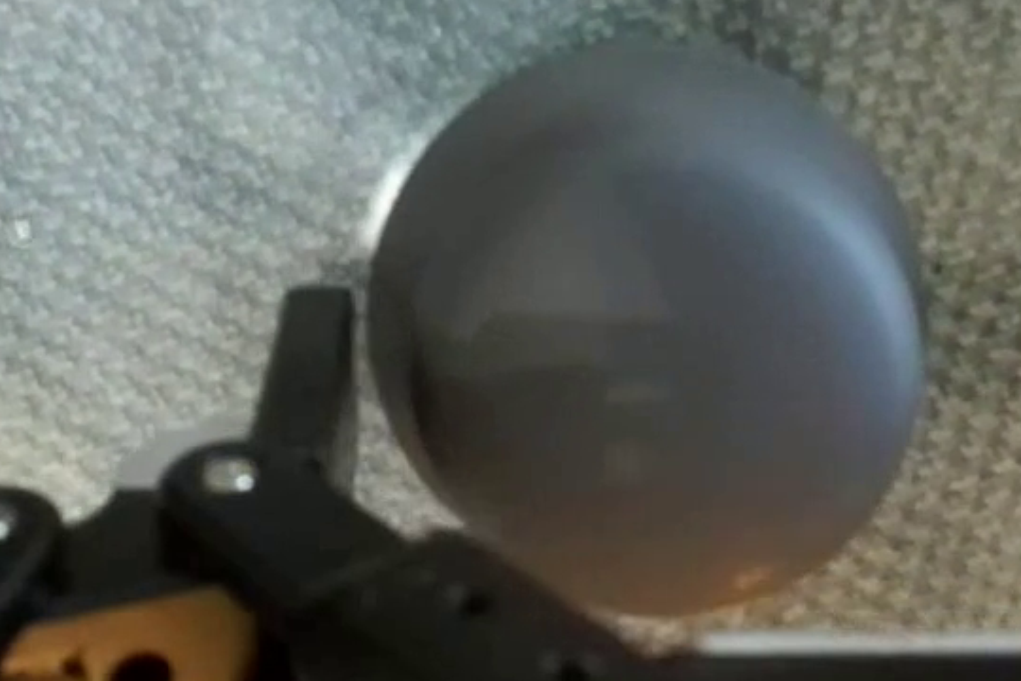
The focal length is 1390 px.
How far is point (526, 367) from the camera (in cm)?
14.0
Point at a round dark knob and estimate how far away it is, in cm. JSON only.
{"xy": [643, 267], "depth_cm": 13.7}
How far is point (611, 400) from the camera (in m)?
0.14
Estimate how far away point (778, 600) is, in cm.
19.8
